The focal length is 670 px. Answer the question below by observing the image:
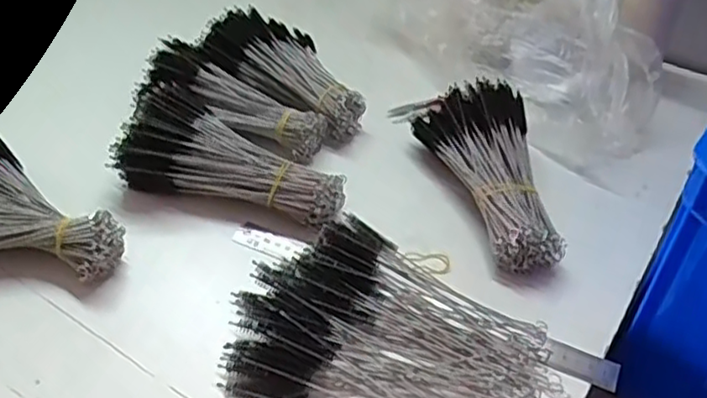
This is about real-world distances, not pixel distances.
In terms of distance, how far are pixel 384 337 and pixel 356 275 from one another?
0.06m

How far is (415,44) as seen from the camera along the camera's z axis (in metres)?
0.85

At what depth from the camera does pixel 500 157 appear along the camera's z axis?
2.042ft

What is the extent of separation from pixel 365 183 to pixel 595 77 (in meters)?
0.27

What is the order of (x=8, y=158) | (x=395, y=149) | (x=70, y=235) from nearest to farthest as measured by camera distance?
1. (x=70, y=235)
2. (x=8, y=158)
3. (x=395, y=149)

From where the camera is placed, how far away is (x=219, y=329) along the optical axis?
1.673 ft

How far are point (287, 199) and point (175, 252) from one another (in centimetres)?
10.6

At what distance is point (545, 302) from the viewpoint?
561 mm

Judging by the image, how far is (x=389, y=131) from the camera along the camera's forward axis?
732mm

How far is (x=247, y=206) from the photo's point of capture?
0.60m

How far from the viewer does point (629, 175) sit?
27.45 inches

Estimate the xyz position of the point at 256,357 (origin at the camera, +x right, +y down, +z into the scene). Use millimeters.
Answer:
(-69, 113, 479)

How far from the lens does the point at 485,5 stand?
0.77 metres

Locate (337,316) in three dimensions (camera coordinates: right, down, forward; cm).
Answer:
(-1.2, 8.8, 50.7)

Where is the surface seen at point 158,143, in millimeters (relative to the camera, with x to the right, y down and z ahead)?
(-175, -50, 602)

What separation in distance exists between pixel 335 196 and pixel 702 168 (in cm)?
28.8

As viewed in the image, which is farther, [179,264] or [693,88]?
[693,88]

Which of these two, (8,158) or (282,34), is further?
(282,34)

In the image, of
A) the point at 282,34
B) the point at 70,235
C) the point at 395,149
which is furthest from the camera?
the point at 282,34

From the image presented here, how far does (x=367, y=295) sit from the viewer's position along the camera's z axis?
1.721 ft

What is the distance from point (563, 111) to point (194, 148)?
37.6 centimetres

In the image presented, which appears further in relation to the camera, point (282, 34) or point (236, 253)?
point (282, 34)

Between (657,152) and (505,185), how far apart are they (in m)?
0.23
